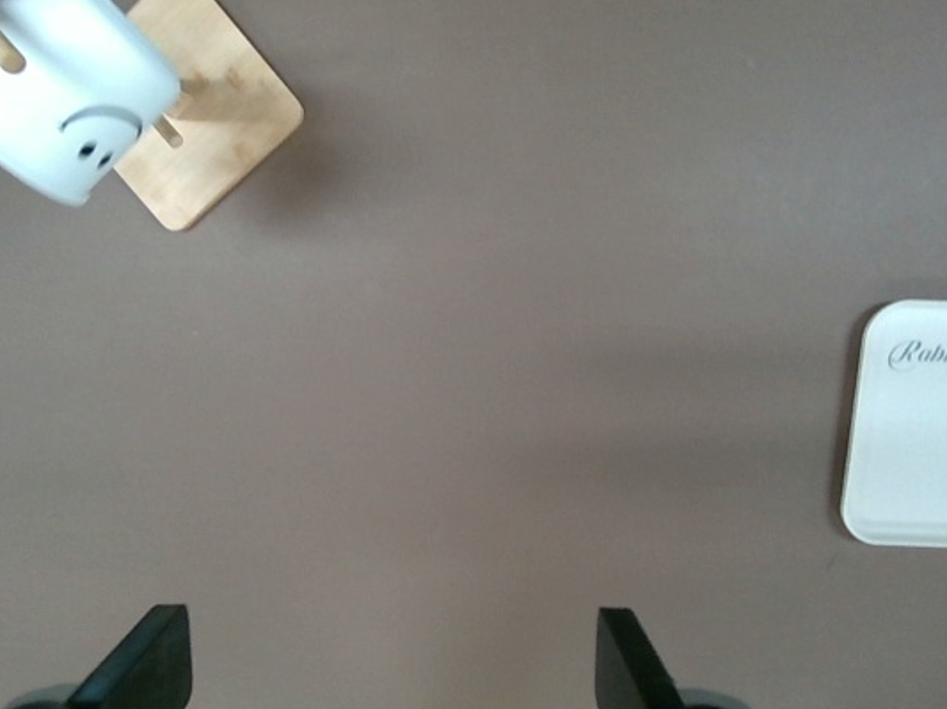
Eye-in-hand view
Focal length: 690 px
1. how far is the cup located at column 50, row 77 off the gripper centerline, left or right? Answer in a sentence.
The horizontal offset in the image from the tool tip to the cup located at column 50, row 77 is 16.1 cm left.
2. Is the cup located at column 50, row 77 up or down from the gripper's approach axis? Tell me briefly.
Go up.
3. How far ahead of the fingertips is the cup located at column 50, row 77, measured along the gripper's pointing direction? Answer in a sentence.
The forward offset of the cup located at column 50, row 77 from the gripper's fingertips along the approach axis is 15.4 cm.
